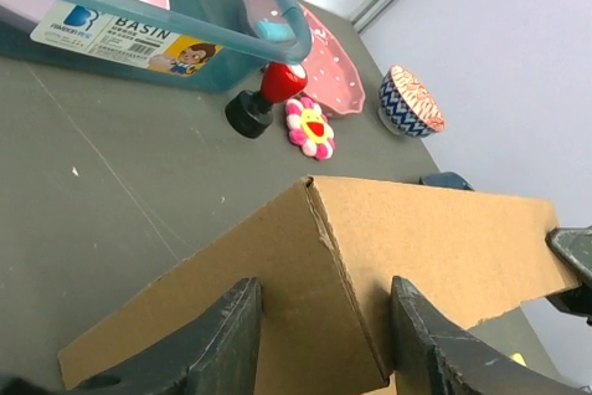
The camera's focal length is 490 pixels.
Q: Does reaching the pink flower toy mean moving the hand left or right?
A: left
Q: Determine if the end effector, advanced 230 mm along its pointing direction, would still be short of the pink flower toy. Reply YES or NO.
A: YES
Q: Quick sanity check: is the box seen at (327,246) closer than 10 mm to the end effector tips? Reply YES or NO.
A: NO
